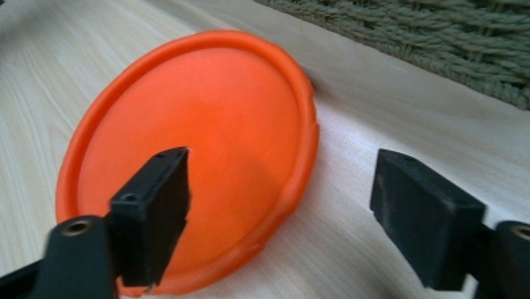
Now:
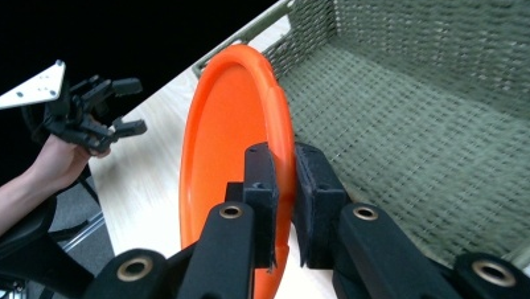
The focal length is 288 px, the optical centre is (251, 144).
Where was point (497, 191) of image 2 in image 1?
out of view
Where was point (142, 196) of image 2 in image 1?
[20, 70]
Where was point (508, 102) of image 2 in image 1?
out of view
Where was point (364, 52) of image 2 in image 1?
out of view
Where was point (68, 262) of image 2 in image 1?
out of view
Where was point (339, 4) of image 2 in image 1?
out of view
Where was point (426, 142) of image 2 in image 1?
out of view
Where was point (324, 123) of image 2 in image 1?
out of view
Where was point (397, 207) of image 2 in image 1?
out of view
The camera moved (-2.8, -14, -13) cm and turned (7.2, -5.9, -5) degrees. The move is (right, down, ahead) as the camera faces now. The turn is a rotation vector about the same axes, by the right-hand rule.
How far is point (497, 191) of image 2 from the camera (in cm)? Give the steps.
In image 1: out of view, so can't triangulate
Depth ≈ 27.8 cm
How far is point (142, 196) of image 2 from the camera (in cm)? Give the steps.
In image 1: (20, 70)
Lens distortion: small
Without the rotation = (20, 70) rotated by (-7.2, 5.9, 5) degrees = (75, 95)
Disparity in y = 95 − 196 = -101 px
Pixels from centre = 95 − 144 = -49 px
Depth = (focal length × move down − pixels from centre × move ahead) / disparity = (288 × (-14) − (-49) × (-13)) / (-101) = (-4032 − 637) / (-101) = -4669 / (-101) = 46.2 cm
